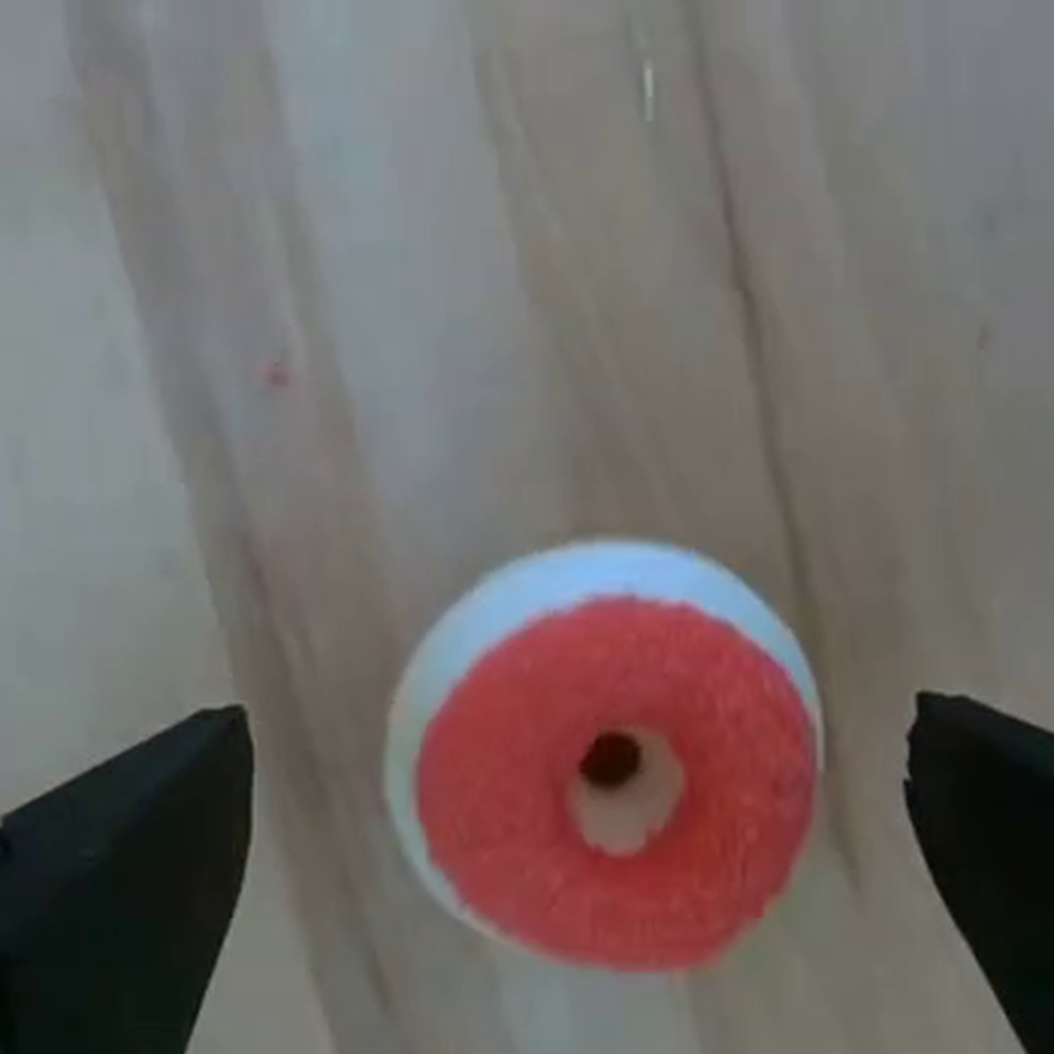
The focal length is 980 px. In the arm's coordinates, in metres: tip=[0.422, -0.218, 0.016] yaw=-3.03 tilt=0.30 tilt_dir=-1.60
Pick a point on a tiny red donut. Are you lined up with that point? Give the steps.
Tiny red donut: pixel (626, 662)
Spot straight below the gripper: (572, 723)
Error right in the image ≈ 0.005 m
Error up in the image ≈ 0.008 m
Image right, in the arm's axes = (cos(yaw), sin(yaw)) = (cos(-3.03), sin(-3.03)) = (-0.994, -0.111)
Image up, in the arm's axes = (-sin(yaw), cos(yaw)) = (0.111, -0.994)
Move = error right × image right + error up × image up = 0.005 × (-0.994, -0.111) + 0.008 × (0.111, -0.994) = (-0.004, -0.009) m
Target = tip + move = (0.422, -0.218) + (-0.004, -0.009) = (0.418, -0.227) m
Length of the move = √((-0.004)² + (-0.009)²) = 0.010 m
Lined up (within 0.02 m)? 0.010 < 0.02, so yes
